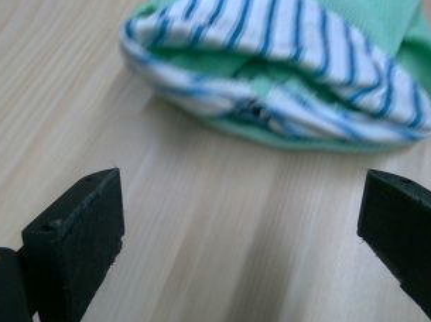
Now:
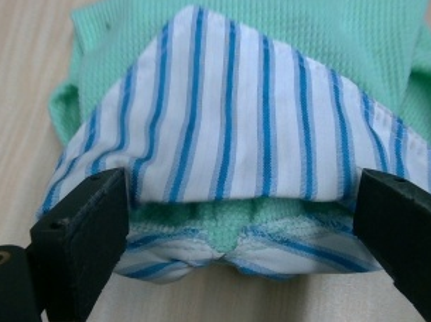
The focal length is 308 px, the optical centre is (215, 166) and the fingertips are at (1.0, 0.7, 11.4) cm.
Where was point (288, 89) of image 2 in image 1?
[314, 20]
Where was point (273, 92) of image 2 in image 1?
[303, 19]
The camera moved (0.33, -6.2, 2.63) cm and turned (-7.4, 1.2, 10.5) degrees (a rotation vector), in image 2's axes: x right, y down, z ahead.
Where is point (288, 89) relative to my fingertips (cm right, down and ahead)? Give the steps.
Match in image 1: (314, 20)
Lens distortion: small
With the camera's turn undone = (314, 20) rotated by (7.4, -1.2, -10.5) degrees = (280, -48)
Disparity in y = -48 - 89 = -137 px
Pixels from centre = -48 - 166 = -214 px
Depth = (focal length * move down - pixels from centre * move ahead) / disparity = (308 * (-6.2) - (-214) * 2.63) / (-137) = (-1909.6 - (-562.82)) / (-137) = -1346.78 / (-137) = 9.8 cm
Right of the camera = (x - centre x) * depth / focal length = (288 - 215) * 9.8 / 308 = 2.3 cm
Down from the camera = (y - centre y) * depth / focal length = (89 - 166) * 9.8 / 308 = -2.5 cm
From the fingertips = (right, down, depth) - fingertips = (2.3, -2.5, 9.8) - (1.0, 0.7, 11.4) = (1.3, -3.2, -1.6) cm
Between the fingers? no
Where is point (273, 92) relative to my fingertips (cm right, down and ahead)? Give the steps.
Match in image 1: (303, 19)
Lens distortion: small
With the camera's turn undone = (303, 19) rotated by (7.4, -1.2, -10.5) degrees = (269, -47)
Disparity in y = -47 - 92 = -139 px
Pixels from centre = -47 - 166 = -213 px
Depth = (focal length * move down - pixels from centre * move ahead) / disparity = (308 * (-6.2) - (-213) * 2.63) / (-139) = (-1909.6 - (-560.19)) / (-139) = -1349.41 / (-139) = 9.7 cm
Right of the camera = (x - centre x) * depth / focal length = (273 - 215) * 9.7 / 308 = 1.8 cm
Down from the camera = (y - centre y) * depth / focal length = (92 - 166) * 9.7 / 308 = -2.3 cm
From the fingertips = (right, down, depth) - fingertips = (1.8, -2.3, 9.7) - (1.0, 0.7, 11.4) = (0.8, -3.0, -1.7) cm
Between the fingers? no
